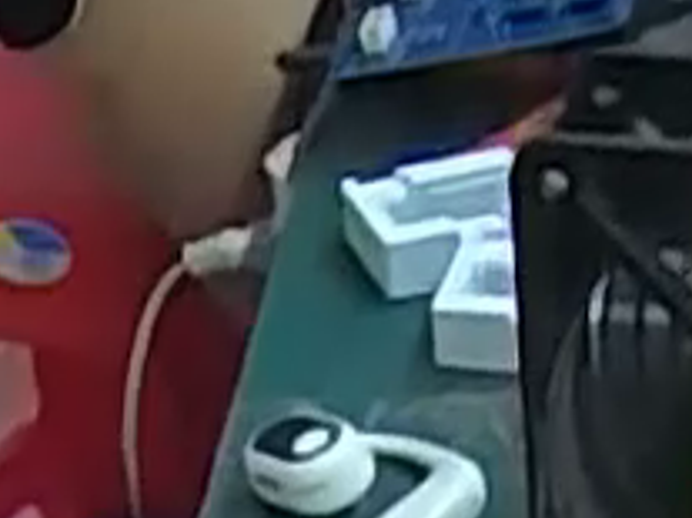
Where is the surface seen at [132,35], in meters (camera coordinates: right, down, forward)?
(-0.107, -0.113, 1.103)

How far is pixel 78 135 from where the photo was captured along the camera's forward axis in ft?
3.860

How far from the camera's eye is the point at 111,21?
1104mm

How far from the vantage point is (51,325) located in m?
1.272

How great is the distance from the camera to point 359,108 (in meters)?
0.599

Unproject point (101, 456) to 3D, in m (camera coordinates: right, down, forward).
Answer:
(-0.155, 0.126, 1.387)

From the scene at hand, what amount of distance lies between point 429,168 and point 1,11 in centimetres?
70.1

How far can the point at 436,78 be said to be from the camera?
578 millimetres

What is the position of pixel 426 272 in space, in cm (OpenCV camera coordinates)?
(2.0, 0.3, 52.5)

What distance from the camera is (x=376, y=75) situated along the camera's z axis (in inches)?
23.53

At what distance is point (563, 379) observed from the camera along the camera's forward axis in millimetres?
357

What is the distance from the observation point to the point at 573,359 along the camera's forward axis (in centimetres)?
35.5

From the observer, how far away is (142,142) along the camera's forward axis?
116.7 cm
